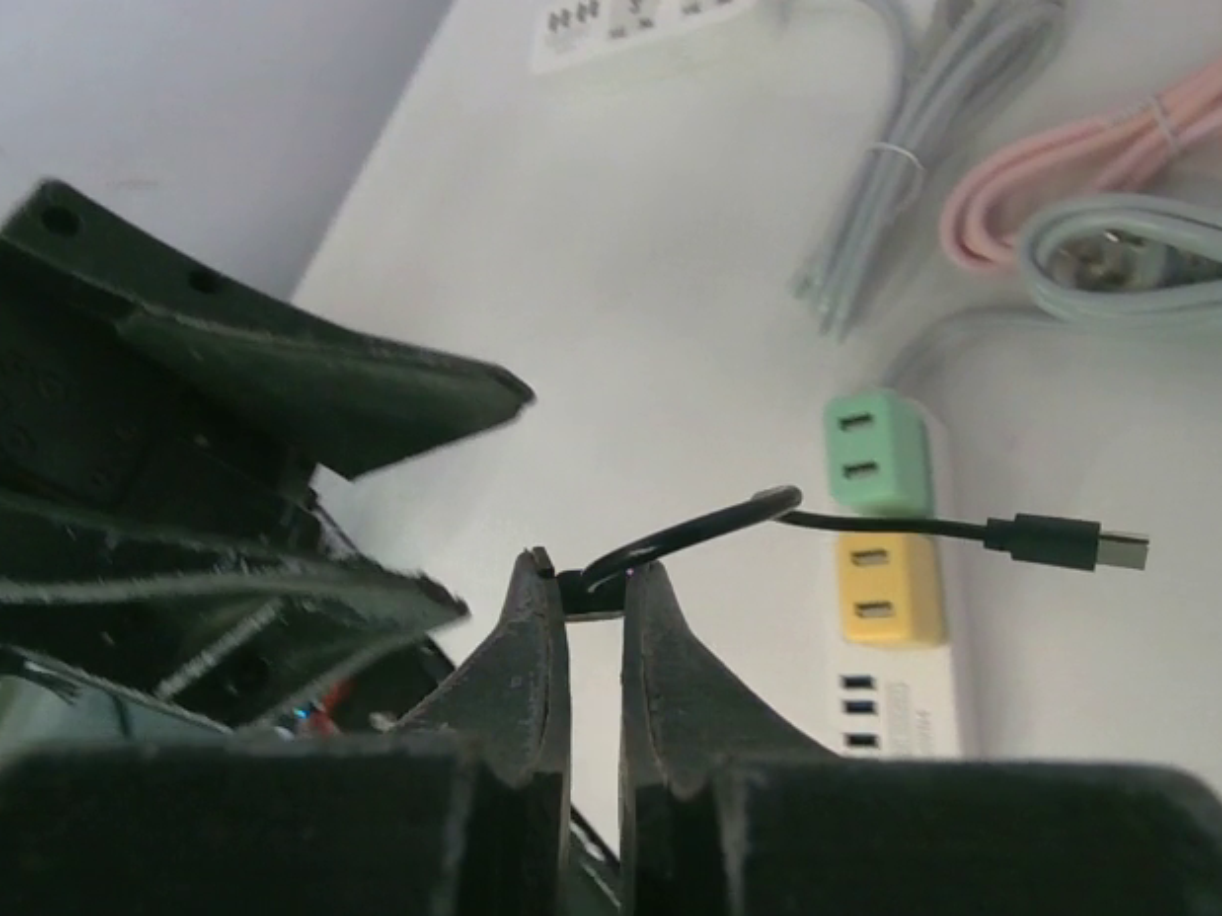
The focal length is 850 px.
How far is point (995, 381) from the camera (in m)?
0.353
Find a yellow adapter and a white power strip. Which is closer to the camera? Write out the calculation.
Yellow adapter: pixel (889, 561), depth ≈ 28.7 cm
White power strip: pixel (611, 38), depth ≈ 49.0 cm
Comparison: 28.7 < 49.0
Answer: yellow adapter
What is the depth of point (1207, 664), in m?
0.291
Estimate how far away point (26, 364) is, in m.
0.187
